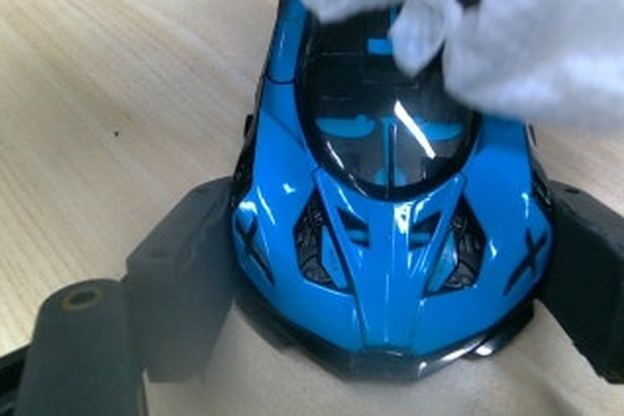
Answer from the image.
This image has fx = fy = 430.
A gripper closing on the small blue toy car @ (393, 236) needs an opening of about 0.059m.
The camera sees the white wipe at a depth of 0.080m.
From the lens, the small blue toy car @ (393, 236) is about 0.077m away.
